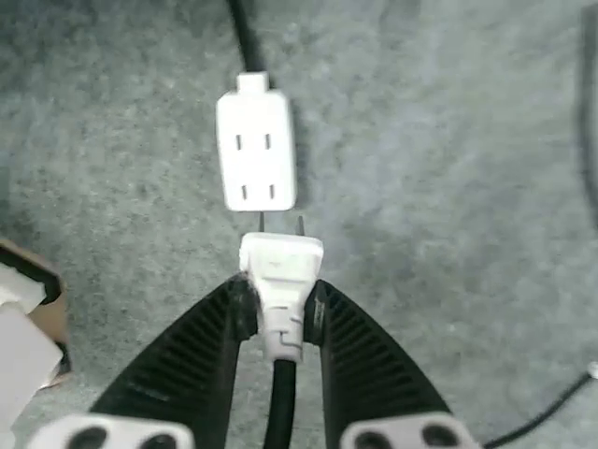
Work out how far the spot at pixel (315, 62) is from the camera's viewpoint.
0.176m
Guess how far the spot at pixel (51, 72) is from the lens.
0.182m
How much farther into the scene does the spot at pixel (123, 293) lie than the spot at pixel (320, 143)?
0.041m
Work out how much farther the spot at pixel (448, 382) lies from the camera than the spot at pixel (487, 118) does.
0.071m
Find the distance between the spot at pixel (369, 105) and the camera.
0.183m
